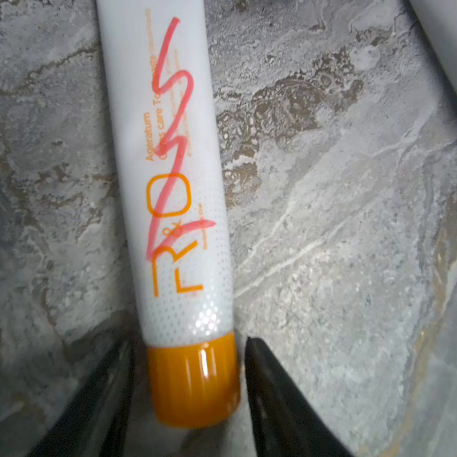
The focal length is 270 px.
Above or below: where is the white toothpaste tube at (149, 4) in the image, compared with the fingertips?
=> above
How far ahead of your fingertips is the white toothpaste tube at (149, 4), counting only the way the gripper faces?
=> 6cm
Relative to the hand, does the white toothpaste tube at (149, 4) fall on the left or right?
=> left
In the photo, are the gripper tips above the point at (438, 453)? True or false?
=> true
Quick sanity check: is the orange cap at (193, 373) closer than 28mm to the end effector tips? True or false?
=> true
